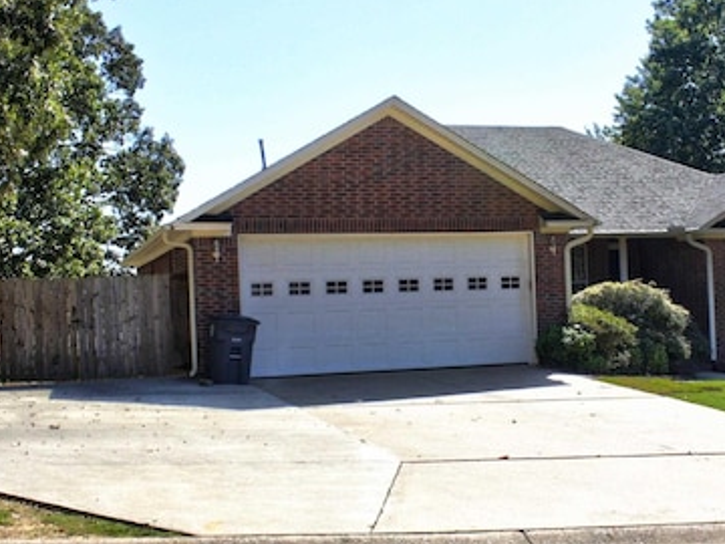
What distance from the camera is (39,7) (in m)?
13.3

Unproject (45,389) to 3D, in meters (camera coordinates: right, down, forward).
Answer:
(-4.79, 1.79, 15.83)

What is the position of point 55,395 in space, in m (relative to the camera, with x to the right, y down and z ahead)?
(-4.34, 1.76, 14.81)

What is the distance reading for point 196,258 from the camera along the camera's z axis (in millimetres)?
16614

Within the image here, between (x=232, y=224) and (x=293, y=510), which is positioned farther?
(x=232, y=224)

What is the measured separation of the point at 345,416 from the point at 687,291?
38.6 ft

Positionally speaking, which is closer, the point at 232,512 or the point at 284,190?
the point at 232,512

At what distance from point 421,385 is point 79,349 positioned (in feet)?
20.1

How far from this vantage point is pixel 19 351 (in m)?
17.7

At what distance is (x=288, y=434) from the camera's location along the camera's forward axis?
11.1 m

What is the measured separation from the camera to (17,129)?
11.3 metres

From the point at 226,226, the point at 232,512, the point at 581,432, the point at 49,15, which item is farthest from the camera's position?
the point at 226,226

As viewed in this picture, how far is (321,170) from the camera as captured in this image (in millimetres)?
17159

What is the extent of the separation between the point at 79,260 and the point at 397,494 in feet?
71.6

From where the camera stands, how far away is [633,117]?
43032 millimetres

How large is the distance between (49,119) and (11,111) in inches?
27.8

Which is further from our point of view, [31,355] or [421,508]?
[31,355]

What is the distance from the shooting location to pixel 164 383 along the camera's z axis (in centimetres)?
1629

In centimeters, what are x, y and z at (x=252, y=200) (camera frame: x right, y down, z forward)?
(-179, -117, 1683)

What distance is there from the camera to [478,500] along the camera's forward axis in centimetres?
788

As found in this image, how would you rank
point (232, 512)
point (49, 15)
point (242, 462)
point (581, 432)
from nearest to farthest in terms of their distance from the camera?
point (232, 512) → point (242, 462) → point (581, 432) → point (49, 15)

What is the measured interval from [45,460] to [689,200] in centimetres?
1752

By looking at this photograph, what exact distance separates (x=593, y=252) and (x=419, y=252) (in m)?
6.60
